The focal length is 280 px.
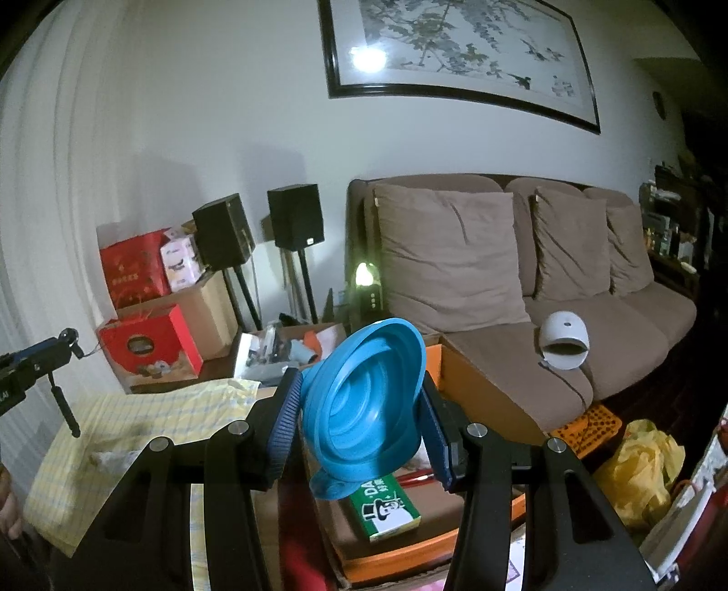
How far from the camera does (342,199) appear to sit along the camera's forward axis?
1.114 metres

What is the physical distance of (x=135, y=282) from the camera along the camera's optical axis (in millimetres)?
692

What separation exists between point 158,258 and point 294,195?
504 mm

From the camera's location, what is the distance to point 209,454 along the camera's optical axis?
6.1 cm

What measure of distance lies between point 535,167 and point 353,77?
99.8 centimetres

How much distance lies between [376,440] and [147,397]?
583 millimetres

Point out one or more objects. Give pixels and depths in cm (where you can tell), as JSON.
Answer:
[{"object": "green-and-white carton", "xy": [387, 508], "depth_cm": 22.4}, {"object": "blue collapsible funnel", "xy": [364, 403], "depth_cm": 11.4}, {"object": "yellow bag", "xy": [642, 472]}, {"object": "brown sofa", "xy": [568, 328], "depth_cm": 64.6}]

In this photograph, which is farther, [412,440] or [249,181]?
[249,181]

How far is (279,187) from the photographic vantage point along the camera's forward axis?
3.470ft

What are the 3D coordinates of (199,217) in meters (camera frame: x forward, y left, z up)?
(0.769, 0.504, 0.270)

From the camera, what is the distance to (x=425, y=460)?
0.962 feet

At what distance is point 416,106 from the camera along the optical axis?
3.190ft

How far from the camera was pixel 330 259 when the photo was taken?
3.965 feet

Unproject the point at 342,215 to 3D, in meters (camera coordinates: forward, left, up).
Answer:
(1.140, 0.060, 0.363)

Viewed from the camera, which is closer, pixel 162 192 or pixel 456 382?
pixel 456 382

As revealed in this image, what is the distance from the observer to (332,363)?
0.323 feet

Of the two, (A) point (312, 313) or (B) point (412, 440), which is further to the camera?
(A) point (312, 313)

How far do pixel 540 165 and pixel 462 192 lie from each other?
669 mm
